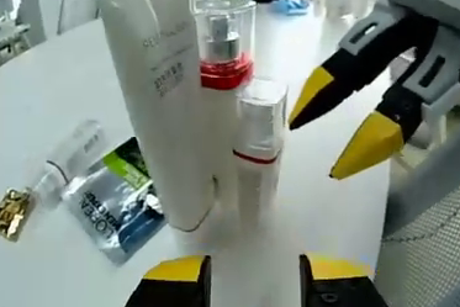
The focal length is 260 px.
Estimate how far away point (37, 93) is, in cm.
40.6
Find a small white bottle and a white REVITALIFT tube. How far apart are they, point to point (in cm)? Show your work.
Small white bottle: pixel (262, 100), depth ≈ 13.9 cm
White REVITALIFT tube: pixel (147, 10), depth ≈ 8.7 cm
Difference in the image plane ≈ 5.5 cm
Depth difference = 13.9 - 8.7 = 5.2 cm
Total distance = √(difference in the image plane² + depth difference²) = √(5.5² + 5.2²) = 7.6 cm
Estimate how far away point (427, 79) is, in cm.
12.3
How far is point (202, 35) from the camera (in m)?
0.133
